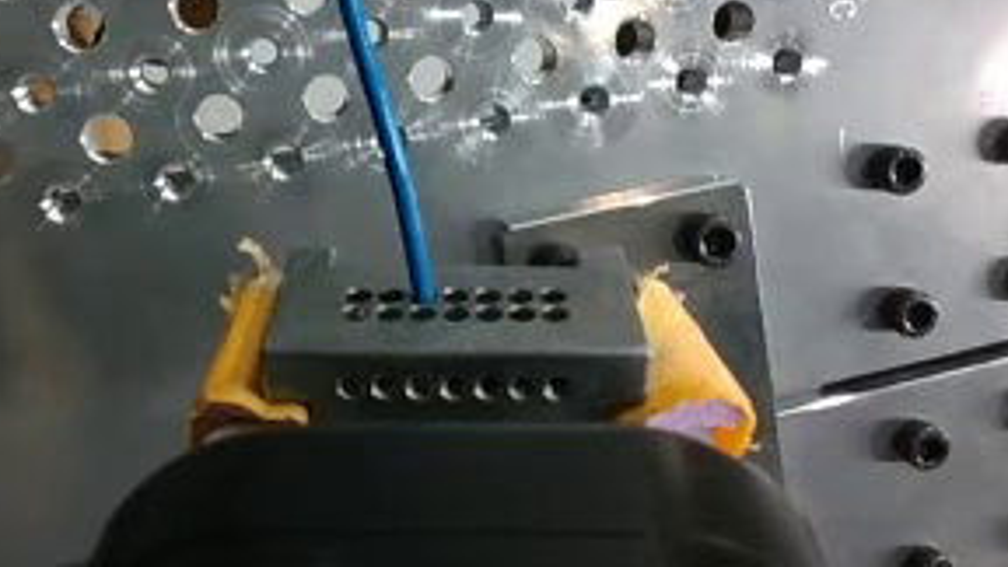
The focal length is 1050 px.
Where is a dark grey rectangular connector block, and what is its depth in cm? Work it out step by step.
Position in the image: (523, 348)
Opposite edges: (271, 336), (642, 336)
Size in pixels = 642 − 271 = 371 px
True size ≈ 3.9 cm
Depth = focal length × true size / size in pixels = 1050 × 3.9 / 371 = 11.0 cm
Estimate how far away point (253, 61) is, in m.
0.19
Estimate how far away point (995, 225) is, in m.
0.22
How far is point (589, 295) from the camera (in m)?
0.12
